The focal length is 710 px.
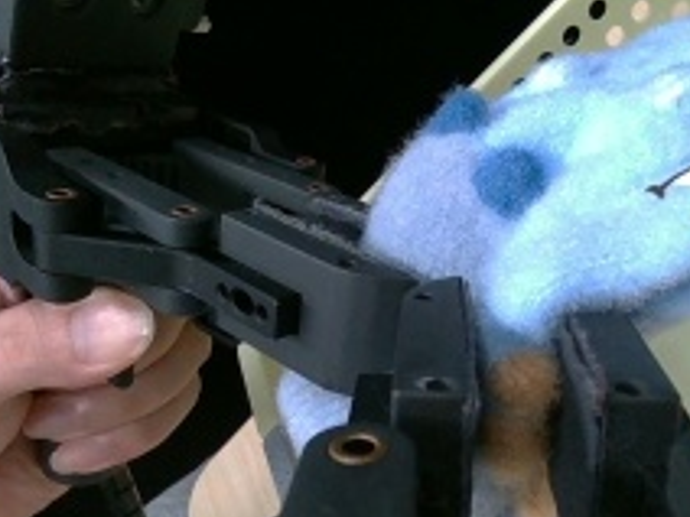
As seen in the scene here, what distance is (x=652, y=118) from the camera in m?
0.116

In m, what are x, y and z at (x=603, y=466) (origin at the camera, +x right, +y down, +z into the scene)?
(0.028, 0.022, 0.072)

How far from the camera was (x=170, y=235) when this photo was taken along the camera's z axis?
133 mm

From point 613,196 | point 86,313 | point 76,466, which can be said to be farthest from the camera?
point 76,466

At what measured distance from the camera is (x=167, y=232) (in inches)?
5.24

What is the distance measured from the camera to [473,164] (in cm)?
12.9

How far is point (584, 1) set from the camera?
0.922ft

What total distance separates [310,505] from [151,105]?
0.503 ft

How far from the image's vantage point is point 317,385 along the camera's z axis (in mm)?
142

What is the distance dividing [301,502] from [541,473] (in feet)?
0.207

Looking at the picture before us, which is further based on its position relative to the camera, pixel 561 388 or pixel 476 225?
pixel 476 225

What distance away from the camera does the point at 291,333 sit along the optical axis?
0.130 m

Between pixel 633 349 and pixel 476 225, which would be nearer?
pixel 633 349

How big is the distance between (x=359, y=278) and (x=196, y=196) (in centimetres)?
7.9

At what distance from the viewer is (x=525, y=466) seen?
0.368 feet

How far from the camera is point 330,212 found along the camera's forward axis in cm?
16.3

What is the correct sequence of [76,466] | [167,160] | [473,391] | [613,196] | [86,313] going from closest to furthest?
[473,391] → [613,196] → [86,313] → [167,160] → [76,466]

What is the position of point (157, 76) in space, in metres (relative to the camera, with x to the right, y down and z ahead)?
(-0.050, -0.049, 0.201)

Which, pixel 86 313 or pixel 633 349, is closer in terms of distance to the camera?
pixel 633 349

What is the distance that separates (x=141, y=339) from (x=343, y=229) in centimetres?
5.0

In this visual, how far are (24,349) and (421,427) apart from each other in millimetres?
117

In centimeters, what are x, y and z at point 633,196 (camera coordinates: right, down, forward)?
(4.8, -1.0, 11.3)

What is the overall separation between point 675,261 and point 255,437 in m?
0.339
